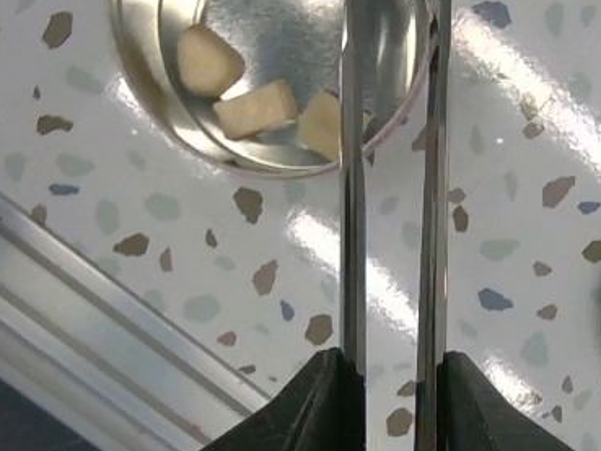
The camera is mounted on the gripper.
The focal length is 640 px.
Prompt: how far away is the spot at pixel (391, 61) from the camera in this shot
1) 17.4 cm
2) 111.5 cm
3) 60.1 cm
4) 32.4 cm
Response: 4) 32.4 cm

Prompt: which one closer to camera, the spot at pixel (54, 46) or the spot at pixel (302, 430)?
1) the spot at pixel (302, 430)
2) the spot at pixel (54, 46)
Response: 1) the spot at pixel (302, 430)

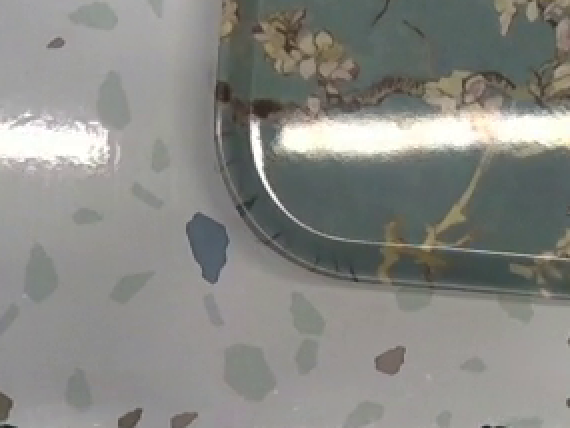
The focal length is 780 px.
Prompt: how far away is the spot at pixel (177, 343) from the camera in this shot
1) 11.2 cm
2) 5.2 cm
3) 24.3 cm
Response: 3) 24.3 cm

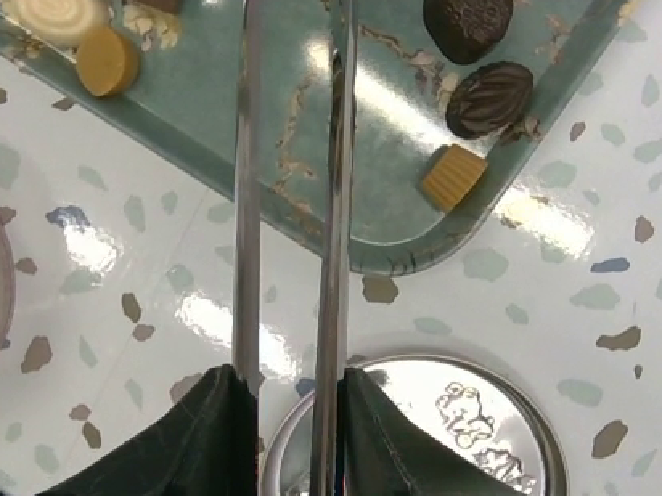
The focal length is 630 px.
Prompt: how far away is the spot at pixel (389, 249) from the camera in this shot
1) 27.2 cm
2) 15.5 cm
3) 47.9 cm
Response: 1) 27.2 cm

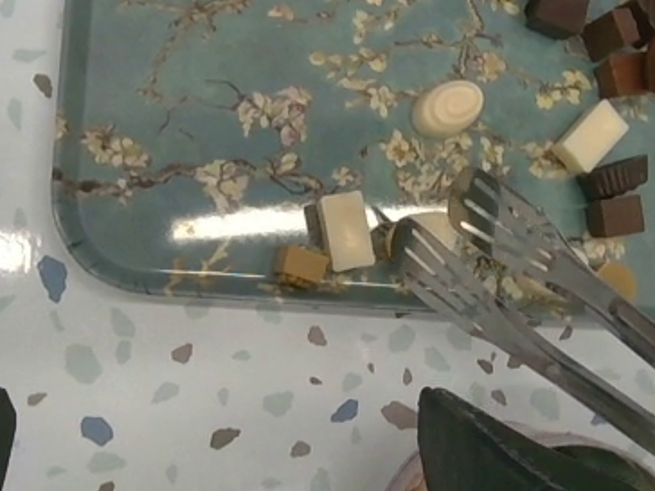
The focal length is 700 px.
Prompt: how far away is the spot at pixel (216, 168) from the camera in this shot
1) 33.8 cm
2) 21.9 cm
Response: 1) 33.8 cm

